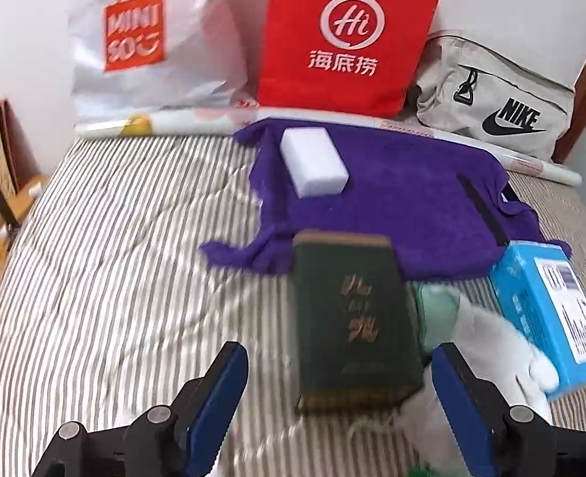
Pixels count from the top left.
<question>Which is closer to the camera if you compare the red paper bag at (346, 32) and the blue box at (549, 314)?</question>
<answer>The blue box</answer>
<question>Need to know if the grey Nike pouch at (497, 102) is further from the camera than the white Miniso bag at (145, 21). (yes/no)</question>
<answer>Yes</answer>
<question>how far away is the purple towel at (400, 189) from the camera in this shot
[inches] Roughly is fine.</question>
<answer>15 inches</answer>
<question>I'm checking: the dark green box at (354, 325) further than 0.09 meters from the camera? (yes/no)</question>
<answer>Yes</answer>
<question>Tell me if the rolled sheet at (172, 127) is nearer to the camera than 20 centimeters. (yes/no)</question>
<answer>No</answer>
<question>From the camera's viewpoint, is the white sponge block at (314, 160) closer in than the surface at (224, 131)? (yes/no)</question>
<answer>Yes</answer>
